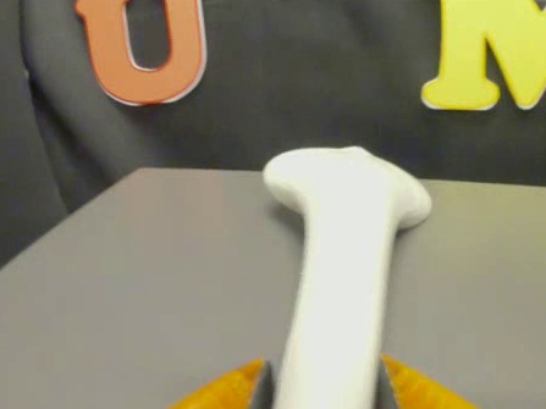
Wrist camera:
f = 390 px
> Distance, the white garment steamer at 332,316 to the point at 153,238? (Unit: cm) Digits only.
16.4
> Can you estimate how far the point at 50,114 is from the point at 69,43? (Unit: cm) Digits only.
16.0
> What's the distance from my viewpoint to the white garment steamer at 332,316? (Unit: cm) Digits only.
14.8
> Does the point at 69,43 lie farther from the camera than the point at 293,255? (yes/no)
Yes.
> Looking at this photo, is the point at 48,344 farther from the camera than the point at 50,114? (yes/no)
No.
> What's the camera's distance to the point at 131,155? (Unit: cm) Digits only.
67.3
